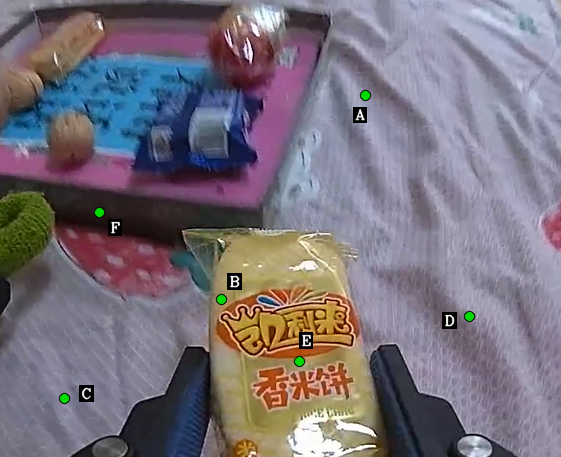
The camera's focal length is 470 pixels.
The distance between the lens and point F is 23.7cm.
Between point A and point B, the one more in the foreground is point B.
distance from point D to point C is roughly 18.0cm
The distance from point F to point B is 14.5cm.
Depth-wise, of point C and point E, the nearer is point E.
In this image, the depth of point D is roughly 19.7cm.
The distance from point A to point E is 25.4cm.
